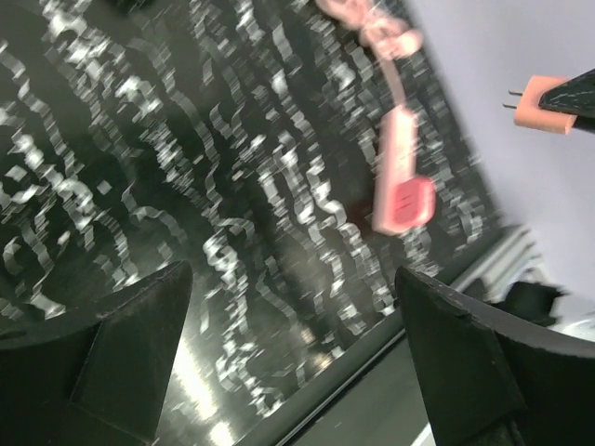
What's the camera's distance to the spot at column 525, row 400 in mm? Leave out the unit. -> 66
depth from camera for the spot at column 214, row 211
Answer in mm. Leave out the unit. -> 407
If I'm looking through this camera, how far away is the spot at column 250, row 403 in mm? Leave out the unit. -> 385
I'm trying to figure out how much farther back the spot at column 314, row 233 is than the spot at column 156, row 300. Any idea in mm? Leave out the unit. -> 361
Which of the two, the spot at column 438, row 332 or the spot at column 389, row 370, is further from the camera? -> spot at column 389, row 370
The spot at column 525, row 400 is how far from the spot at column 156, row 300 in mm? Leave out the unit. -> 98
